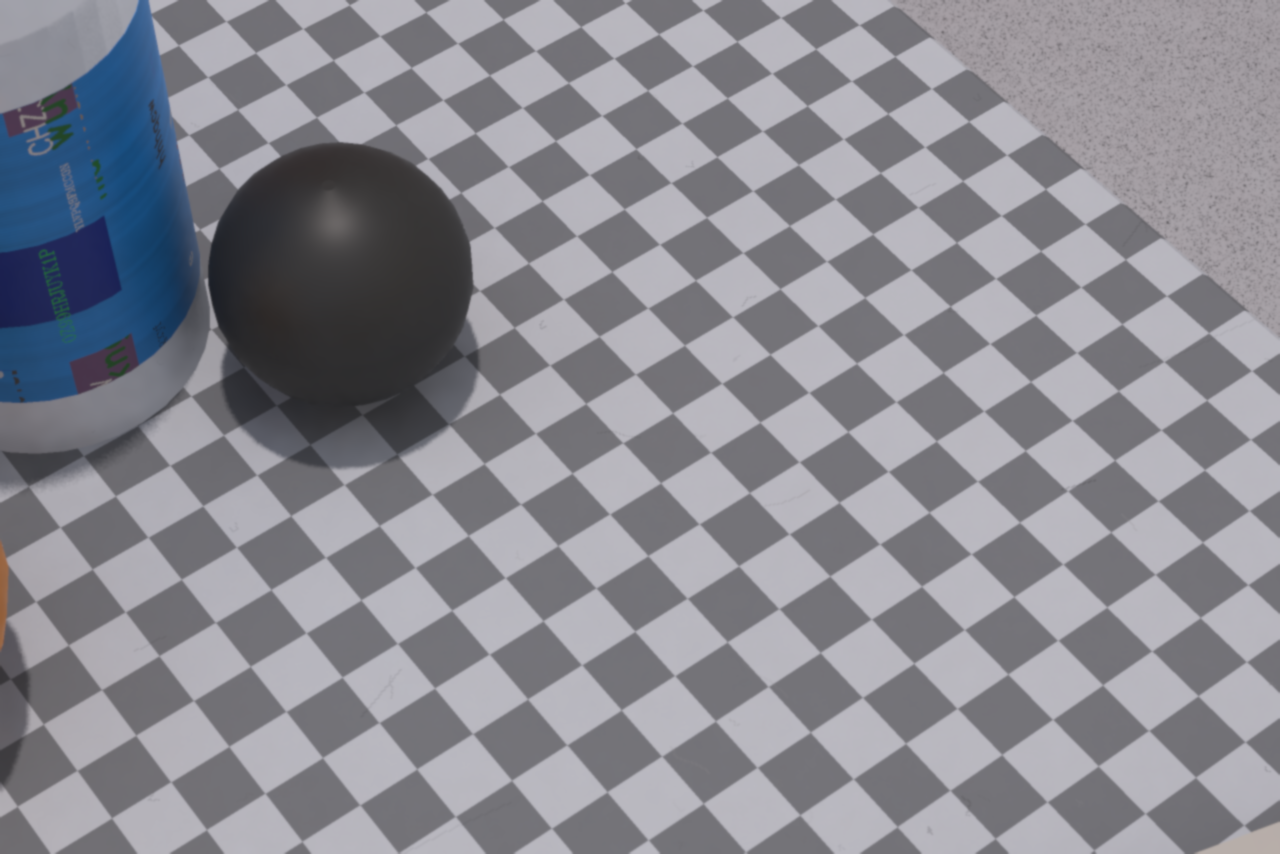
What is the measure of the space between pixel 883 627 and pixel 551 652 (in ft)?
0.189

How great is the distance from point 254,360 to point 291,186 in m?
0.032

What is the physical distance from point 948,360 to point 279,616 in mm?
133

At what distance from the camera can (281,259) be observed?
1.613 ft

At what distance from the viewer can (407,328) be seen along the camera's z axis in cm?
49.7

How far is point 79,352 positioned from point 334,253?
5.0 cm

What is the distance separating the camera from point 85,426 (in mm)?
516

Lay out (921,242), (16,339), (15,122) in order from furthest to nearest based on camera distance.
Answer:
1. (921,242)
2. (16,339)
3. (15,122)

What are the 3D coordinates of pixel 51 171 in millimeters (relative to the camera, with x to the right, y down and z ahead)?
(-96, -42, 466)

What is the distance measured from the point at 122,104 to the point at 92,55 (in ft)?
0.049

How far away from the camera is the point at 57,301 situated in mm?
489

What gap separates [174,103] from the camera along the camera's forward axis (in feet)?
1.881

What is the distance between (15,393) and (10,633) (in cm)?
4.3

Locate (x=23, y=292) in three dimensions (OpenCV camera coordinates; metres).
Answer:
(-0.105, -0.023, 0.485)

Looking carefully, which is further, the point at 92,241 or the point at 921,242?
the point at 921,242

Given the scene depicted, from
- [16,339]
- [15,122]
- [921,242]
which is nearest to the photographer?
[15,122]

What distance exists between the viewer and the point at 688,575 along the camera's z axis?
50.2 centimetres

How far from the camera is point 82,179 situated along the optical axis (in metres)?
0.472

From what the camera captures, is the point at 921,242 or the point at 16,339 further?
the point at 921,242

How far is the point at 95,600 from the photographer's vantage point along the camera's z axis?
500 millimetres

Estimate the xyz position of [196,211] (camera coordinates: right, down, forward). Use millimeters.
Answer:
(-86, -42, 556)

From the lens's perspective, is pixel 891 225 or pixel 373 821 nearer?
pixel 373 821

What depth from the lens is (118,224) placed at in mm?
485
